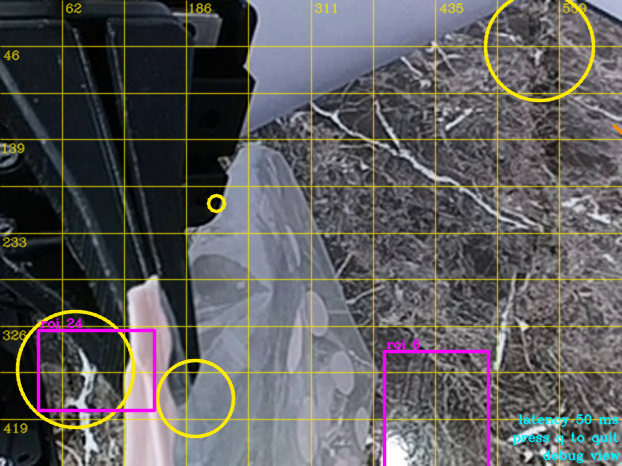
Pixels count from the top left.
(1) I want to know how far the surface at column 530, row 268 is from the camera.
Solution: Roughly 0.48 metres
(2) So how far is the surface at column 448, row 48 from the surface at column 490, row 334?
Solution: Roughly 0.37 metres
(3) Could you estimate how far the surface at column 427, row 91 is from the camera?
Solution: Roughly 0.66 metres
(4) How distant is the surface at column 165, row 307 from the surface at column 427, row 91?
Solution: Roughly 0.59 metres
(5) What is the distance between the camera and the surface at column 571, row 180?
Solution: Roughly 0.53 metres
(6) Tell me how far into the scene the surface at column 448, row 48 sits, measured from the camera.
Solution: Roughly 0.70 metres
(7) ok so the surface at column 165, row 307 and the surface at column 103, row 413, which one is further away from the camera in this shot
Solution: The surface at column 103, row 413
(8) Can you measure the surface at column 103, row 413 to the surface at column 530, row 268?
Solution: Roughly 0.35 metres
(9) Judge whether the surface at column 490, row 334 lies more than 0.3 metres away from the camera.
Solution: Yes
